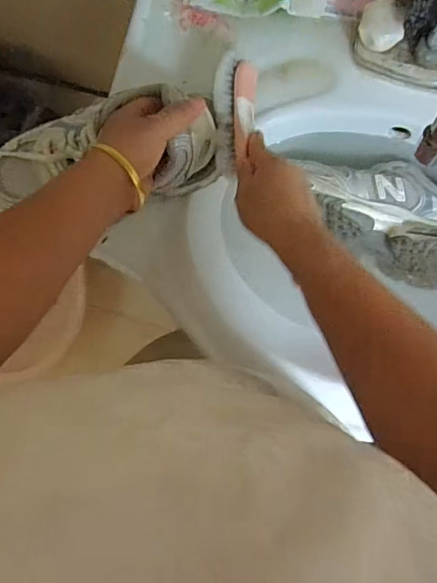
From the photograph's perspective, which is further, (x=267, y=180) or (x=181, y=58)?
(x=181, y=58)

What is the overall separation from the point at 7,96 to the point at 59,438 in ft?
3.321

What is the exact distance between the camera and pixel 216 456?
0.213 metres

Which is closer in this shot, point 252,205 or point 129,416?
point 129,416

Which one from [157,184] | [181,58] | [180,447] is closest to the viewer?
[180,447]

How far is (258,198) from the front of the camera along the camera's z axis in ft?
1.320

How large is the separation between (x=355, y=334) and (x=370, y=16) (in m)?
0.299

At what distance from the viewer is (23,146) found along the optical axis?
18.66 inches

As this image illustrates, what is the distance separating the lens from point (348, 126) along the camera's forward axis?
0.534 metres

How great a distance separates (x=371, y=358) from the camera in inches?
13.34

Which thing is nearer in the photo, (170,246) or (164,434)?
(164,434)

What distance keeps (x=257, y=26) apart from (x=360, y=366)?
14.42 inches

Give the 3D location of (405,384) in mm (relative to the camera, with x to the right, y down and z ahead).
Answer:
(119, 59, 323)

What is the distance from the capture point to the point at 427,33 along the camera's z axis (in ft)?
1.457

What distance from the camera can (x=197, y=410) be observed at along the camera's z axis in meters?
0.248

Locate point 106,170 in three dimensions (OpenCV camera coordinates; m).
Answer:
(-0.085, -0.092, 0.382)

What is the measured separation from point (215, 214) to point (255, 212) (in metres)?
0.149

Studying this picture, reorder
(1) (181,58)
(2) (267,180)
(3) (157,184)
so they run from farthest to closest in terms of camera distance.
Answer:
(1) (181,58) → (3) (157,184) → (2) (267,180)

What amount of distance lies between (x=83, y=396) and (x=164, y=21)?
441 millimetres

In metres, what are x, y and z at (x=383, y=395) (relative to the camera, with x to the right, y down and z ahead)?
(0.107, 0.067, 0.331)

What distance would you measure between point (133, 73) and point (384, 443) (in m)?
0.428

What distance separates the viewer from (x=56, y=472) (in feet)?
0.596

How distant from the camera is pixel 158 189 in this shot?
1.515 feet
